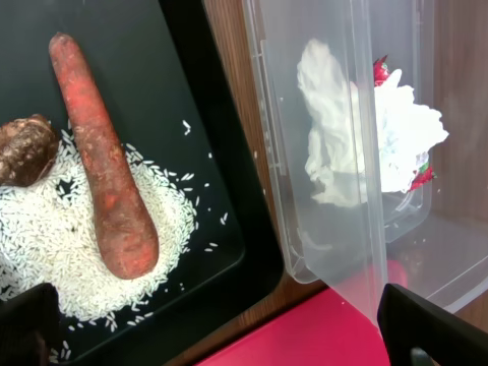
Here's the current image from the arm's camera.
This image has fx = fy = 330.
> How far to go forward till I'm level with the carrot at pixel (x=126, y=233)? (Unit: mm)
88mm
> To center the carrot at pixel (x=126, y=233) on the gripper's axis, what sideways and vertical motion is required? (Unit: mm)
left by 54mm, down by 38mm
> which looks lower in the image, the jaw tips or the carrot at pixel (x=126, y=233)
the jaw tips
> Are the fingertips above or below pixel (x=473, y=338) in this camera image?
above
